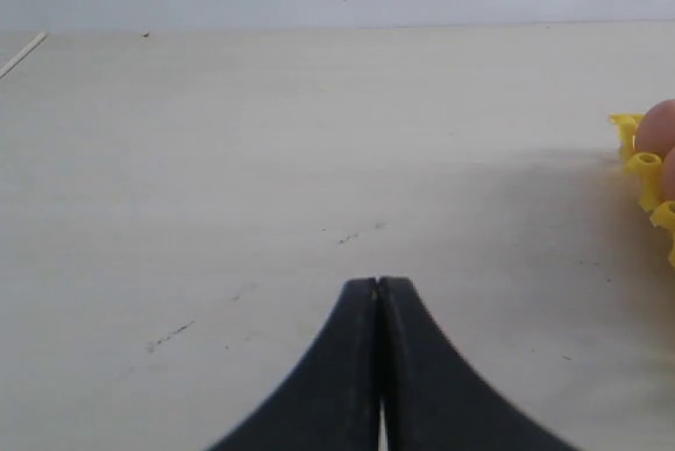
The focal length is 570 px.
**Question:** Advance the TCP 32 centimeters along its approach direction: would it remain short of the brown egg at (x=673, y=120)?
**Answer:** nope

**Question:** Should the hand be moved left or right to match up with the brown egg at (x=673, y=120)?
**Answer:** right

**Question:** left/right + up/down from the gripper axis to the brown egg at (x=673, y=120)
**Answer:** 18.9 centimeters right; 2.8 centimeters down

